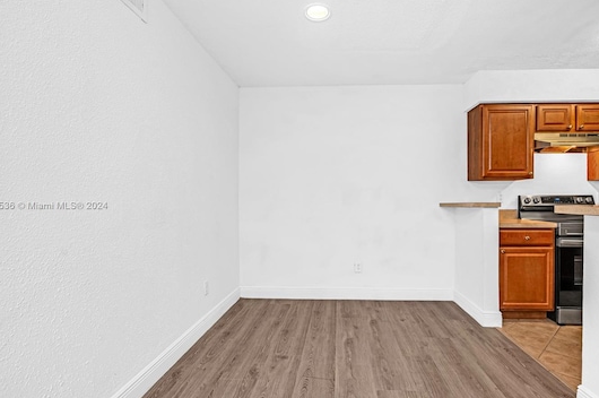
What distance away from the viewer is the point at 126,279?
78.4 inches

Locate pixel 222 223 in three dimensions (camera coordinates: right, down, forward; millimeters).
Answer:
(-765, 246, 3610)

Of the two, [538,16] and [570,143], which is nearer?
[538,16]

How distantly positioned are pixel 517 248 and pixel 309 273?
7.25ft

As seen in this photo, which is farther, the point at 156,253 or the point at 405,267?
the point at 405,267

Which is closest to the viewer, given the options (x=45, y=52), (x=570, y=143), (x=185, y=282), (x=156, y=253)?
(x=45, y=52)

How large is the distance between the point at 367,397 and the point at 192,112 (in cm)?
240

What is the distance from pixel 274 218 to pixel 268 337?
1576 millimetres

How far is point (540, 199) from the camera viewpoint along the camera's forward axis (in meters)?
3.81

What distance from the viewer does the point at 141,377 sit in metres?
2.09

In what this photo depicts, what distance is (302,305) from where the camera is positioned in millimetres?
3837

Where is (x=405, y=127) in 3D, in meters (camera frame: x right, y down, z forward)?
(1.23, -0.83, 4.03)

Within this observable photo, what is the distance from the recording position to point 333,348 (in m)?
2.67

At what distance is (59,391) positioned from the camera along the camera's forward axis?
1.52 metres

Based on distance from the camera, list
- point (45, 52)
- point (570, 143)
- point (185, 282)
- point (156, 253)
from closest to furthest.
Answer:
1. point (45, 52)
2. point (156, 253)
3. point (185, 282)
4. point (570, 143)

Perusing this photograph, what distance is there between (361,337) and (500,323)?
136 centimetres

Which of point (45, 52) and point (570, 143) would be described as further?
point (570, 143)

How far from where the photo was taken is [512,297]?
3241 mm

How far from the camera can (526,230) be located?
3.23 meters

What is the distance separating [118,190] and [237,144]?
2376mm

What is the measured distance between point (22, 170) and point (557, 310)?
4.08 meters

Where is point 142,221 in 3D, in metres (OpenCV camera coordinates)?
(-0.92, 0.13, 2.16)

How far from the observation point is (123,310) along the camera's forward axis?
1.96 meters
